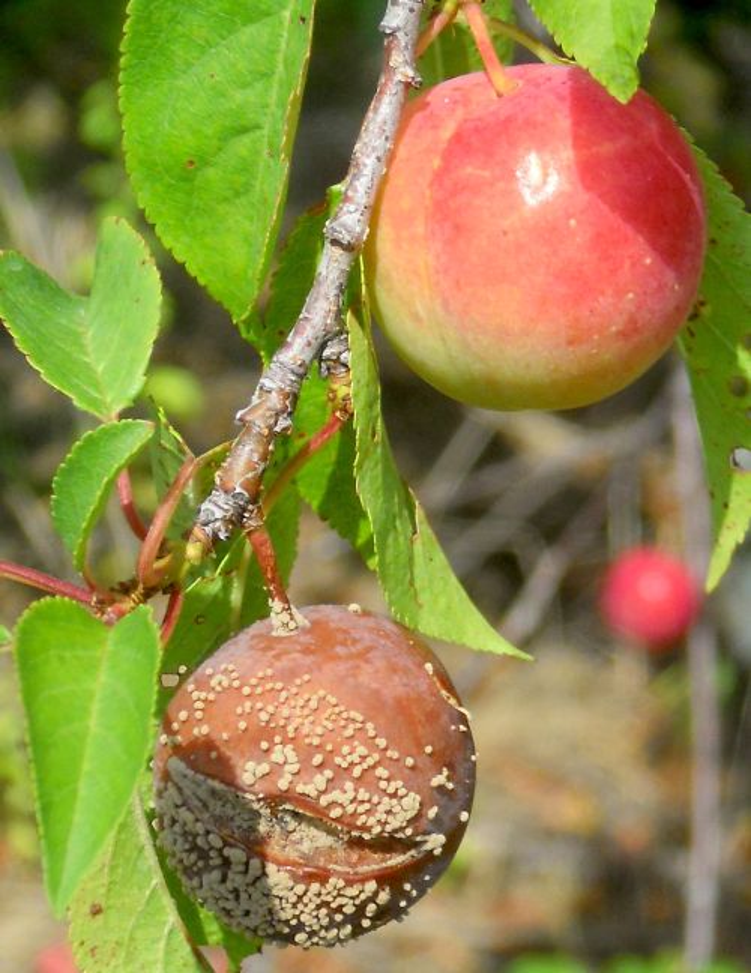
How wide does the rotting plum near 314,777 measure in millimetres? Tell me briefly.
roughly 28 mm
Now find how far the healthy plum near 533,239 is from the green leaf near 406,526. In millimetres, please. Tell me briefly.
About 30 mm apart.
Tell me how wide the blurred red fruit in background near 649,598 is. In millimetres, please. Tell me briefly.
Looks like 27 mm.
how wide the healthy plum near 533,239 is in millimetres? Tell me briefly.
30 mm or so.
